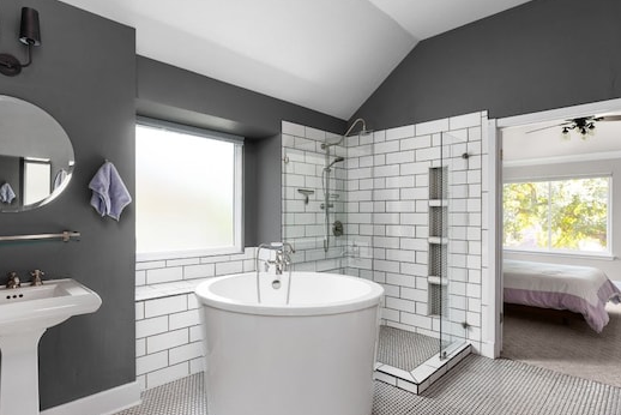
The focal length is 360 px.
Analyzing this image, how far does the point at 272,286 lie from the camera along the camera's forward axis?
2612 mm

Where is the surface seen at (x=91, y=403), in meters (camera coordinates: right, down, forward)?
(-1.33, 1.19, 2.05)

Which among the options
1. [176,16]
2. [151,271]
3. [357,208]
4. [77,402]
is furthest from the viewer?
[357,208]

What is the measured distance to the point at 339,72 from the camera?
351 cm

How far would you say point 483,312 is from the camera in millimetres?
3246

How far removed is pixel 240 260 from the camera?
3561 millimetres

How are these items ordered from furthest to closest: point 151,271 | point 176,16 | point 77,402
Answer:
point 151,271, point 176,16, point 77,402

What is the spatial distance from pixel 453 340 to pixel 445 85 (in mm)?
2323

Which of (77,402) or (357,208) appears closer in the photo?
(77,402)

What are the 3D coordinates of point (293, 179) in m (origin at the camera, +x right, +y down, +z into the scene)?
(-0.17, -0.26, 3.31)

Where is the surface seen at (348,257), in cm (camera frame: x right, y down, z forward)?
(34, 46, 331)

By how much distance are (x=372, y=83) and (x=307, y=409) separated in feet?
10.5

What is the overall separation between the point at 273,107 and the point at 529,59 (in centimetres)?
217

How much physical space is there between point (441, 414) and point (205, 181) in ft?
8.66

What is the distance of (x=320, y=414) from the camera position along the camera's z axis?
1.79 metres

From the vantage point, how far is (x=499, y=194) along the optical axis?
10.6 ft

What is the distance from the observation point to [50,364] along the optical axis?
1.92 metres

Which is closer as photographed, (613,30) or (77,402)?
(77,402)

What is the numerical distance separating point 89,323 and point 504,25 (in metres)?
3.89

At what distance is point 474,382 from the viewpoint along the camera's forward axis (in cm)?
273

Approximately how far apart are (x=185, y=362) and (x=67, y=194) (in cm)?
148

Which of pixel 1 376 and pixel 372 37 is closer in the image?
pixel 1 376

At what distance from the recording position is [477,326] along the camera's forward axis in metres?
3.28
